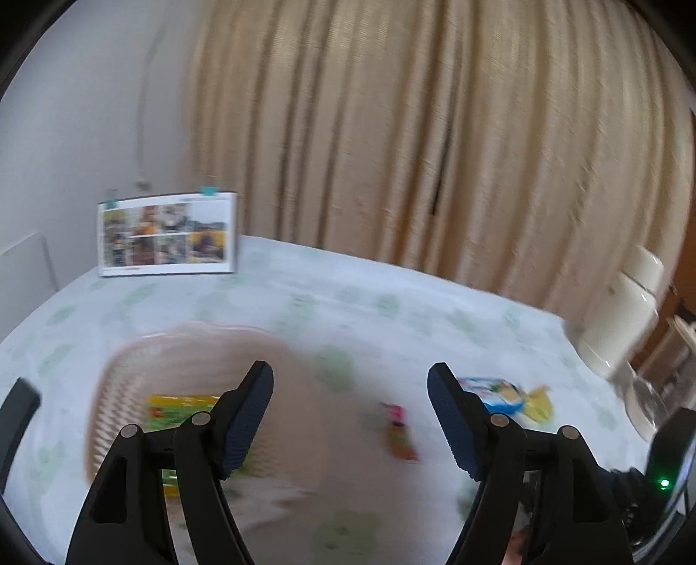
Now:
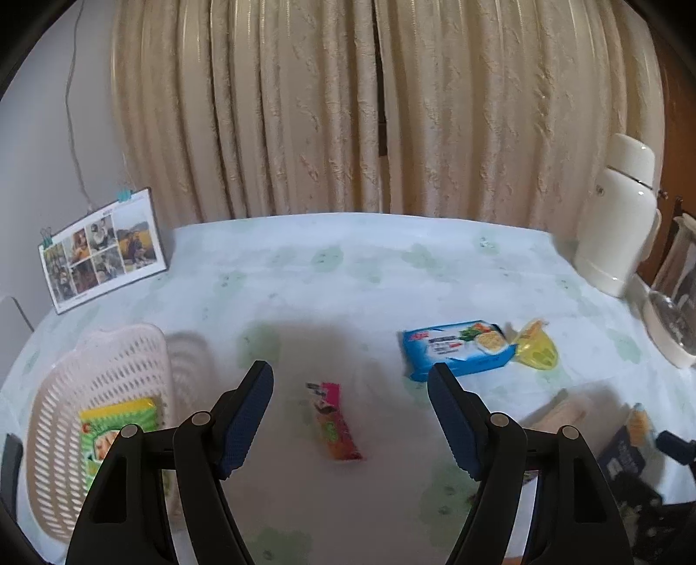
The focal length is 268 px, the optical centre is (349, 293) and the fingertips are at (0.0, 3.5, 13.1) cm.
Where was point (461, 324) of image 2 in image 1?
[489, 379]
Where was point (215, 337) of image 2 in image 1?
[293, 351]
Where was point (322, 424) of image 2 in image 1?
[392, 433]
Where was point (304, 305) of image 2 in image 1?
[372, 341]
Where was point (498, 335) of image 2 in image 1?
[514, 392]
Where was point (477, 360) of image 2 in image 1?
[498, 406]
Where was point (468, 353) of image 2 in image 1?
[492, 400]
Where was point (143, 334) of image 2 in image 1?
[258, 338]
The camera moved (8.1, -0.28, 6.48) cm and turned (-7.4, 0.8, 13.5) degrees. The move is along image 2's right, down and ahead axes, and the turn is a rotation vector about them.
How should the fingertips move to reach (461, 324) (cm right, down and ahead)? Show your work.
In image 1: (489, 379)
Lens distortion: too large to triangulate
Depth by eye: about 22.3 cm
Right of the camera: about 10.0 cm
Down from the camera: about 2.8 cm
Offset = (right, down, depth) - fingertips = (10.0, 2.8, 22.3) - (0.0, 3.5, 13.1) = (10.0, -0.7, 9.2) cm
Between the fingers? no
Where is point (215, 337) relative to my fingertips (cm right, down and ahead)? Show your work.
In image 1: (293, 351)
Lens distortion: too large to triangulate
Depth by eye: about 24.8 cm
Right of the camera: about -13.8 cm
Down from the camera: about 4.5 cm
Offset = (right, down, depth) - fingertips = (-13.8, 4.5, 24.8) - (0.0, 3.5, 13.1) = (-13.8, 1.0, 11.7) cm
Between the fingers? no
